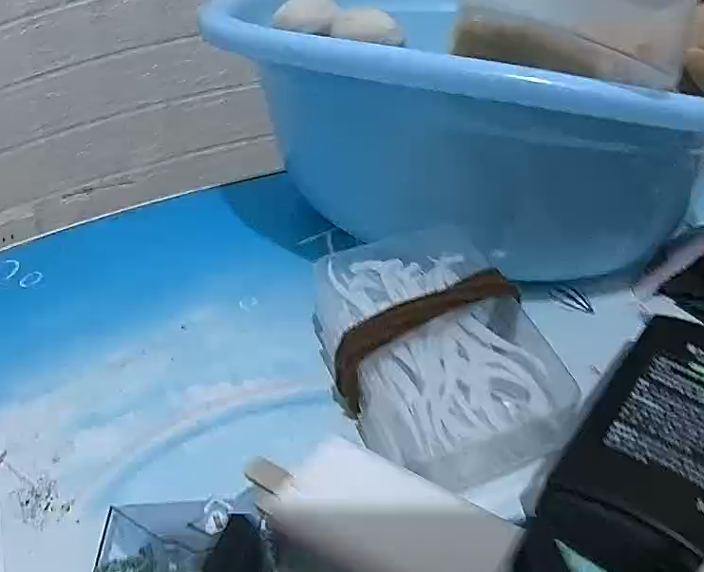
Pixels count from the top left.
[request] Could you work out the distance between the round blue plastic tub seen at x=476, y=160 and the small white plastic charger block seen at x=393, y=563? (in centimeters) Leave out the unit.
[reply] 11.8
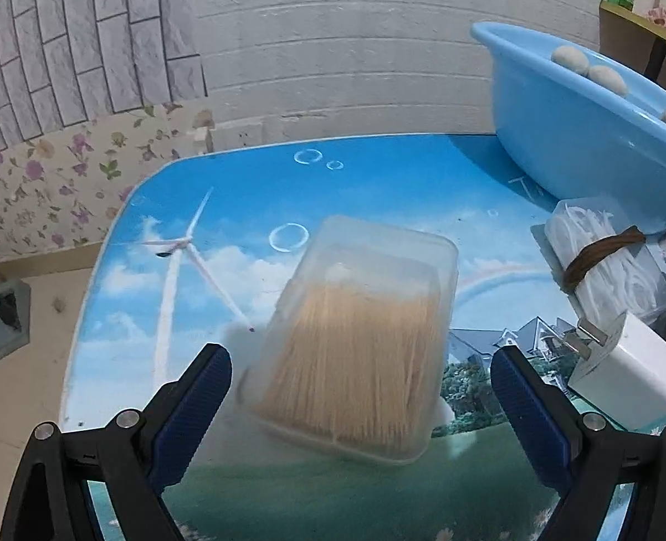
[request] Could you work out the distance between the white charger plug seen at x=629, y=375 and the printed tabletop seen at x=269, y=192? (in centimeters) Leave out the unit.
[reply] 21.0
